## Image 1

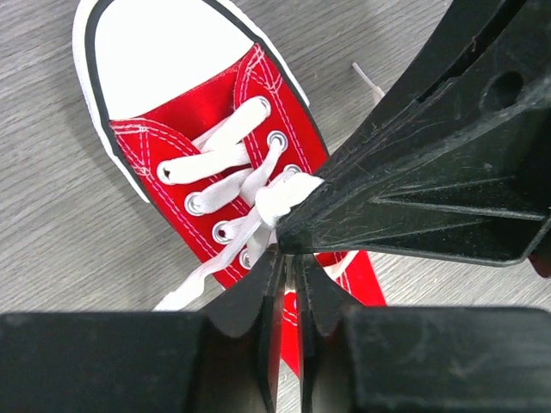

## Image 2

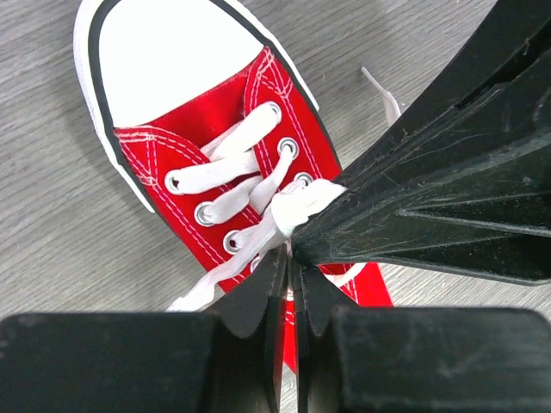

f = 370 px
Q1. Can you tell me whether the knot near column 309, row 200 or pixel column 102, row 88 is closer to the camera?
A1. The knot near column 309, row 200.

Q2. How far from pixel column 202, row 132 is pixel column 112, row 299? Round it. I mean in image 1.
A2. Approx. 4 inches.

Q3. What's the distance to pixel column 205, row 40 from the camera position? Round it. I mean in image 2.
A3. Approx. 5 inches.

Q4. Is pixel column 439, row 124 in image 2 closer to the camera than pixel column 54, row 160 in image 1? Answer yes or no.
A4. Yes.

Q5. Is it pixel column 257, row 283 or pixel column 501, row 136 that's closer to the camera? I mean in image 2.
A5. Pixel column 501, row 136.

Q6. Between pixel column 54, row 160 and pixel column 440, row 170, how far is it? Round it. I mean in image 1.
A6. Approx. 7 inches.

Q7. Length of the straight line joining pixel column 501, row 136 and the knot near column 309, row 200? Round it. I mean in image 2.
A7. Approx. 2 inches.

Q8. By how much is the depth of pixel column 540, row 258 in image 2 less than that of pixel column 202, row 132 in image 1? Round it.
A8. 2 inches.

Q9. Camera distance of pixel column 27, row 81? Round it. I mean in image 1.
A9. Approx. 7 inches.

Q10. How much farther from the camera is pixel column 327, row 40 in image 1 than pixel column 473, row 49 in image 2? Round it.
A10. 5 inches.

